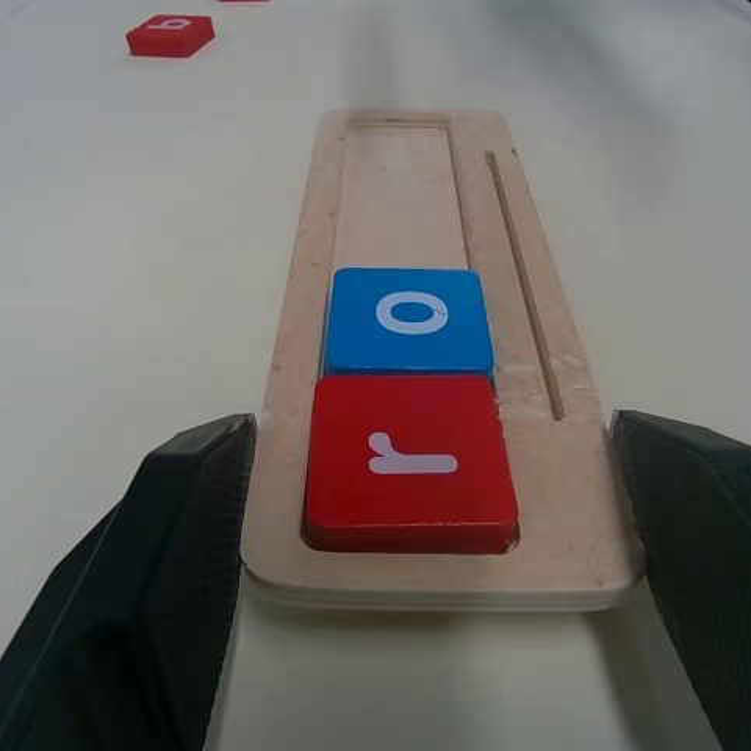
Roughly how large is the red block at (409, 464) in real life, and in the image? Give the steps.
Actual span ≈ 3.0 cm
Endpoints: (310, 464), (507, 464)
Apparent span = 507 - 310 = 197 px
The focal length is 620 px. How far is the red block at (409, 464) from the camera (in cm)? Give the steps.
Depth = focal length × actual span / apparent span = 620 × 3.0 / 197 = 9.4 cm
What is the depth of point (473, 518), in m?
0.09
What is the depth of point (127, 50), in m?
0.29
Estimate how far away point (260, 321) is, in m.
0.14
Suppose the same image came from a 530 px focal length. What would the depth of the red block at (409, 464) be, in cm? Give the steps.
Depth = focal length × actual span / apparent span = 530 × 3.0 / 197 = 8.1 cm
